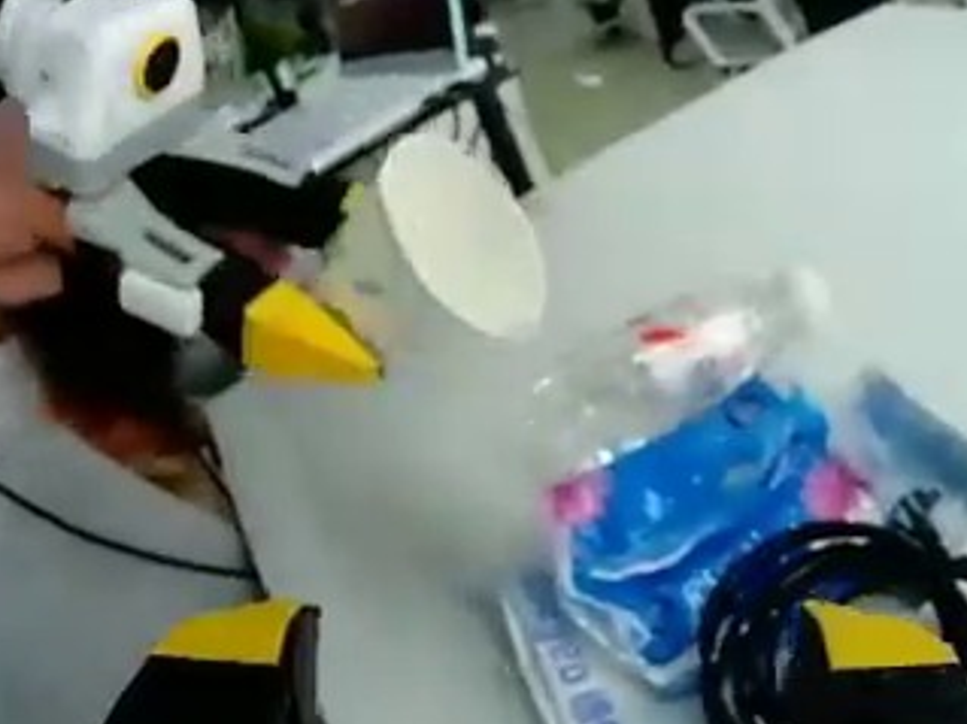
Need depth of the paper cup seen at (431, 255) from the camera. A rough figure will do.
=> About 19 cm.
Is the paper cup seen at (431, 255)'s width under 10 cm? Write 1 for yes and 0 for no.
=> 1
